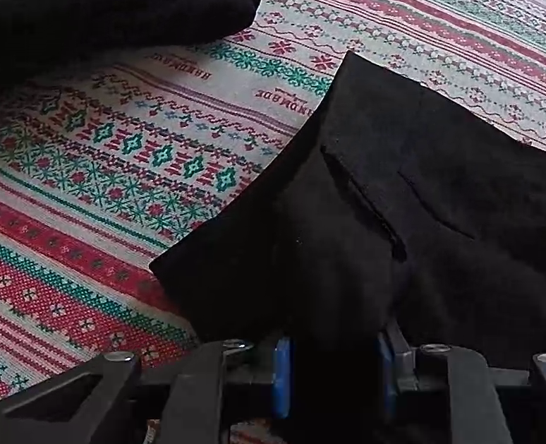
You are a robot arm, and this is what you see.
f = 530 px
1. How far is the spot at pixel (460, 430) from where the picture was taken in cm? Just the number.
6.9
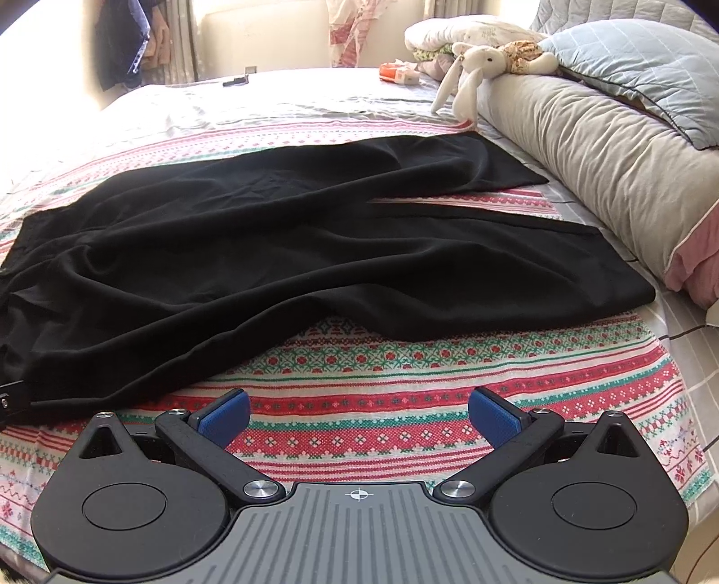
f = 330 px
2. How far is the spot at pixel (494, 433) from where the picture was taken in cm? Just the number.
10.2
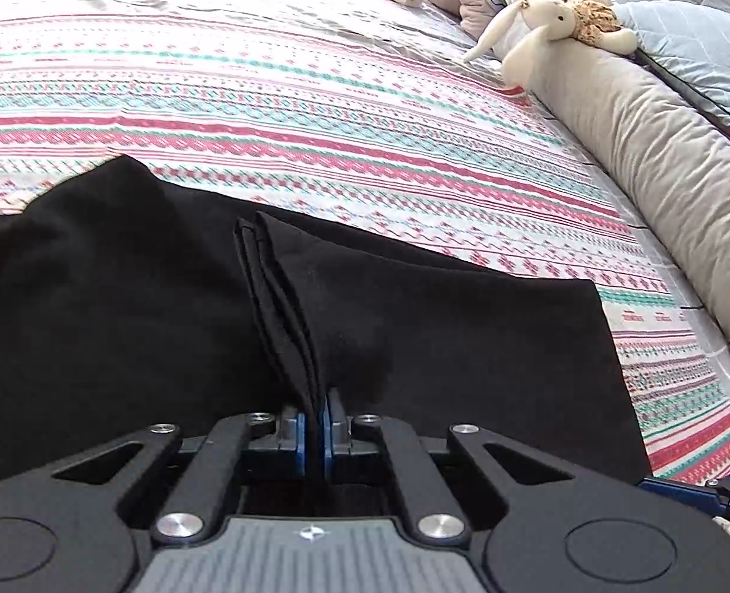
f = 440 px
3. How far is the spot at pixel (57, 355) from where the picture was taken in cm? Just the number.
15.6
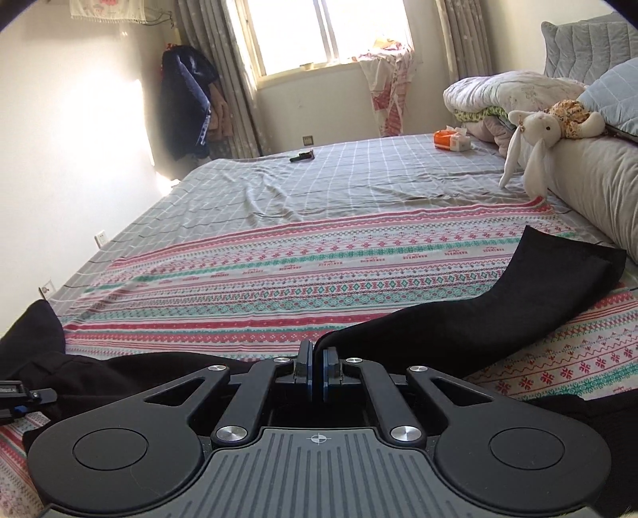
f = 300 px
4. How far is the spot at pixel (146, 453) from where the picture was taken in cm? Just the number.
4.6
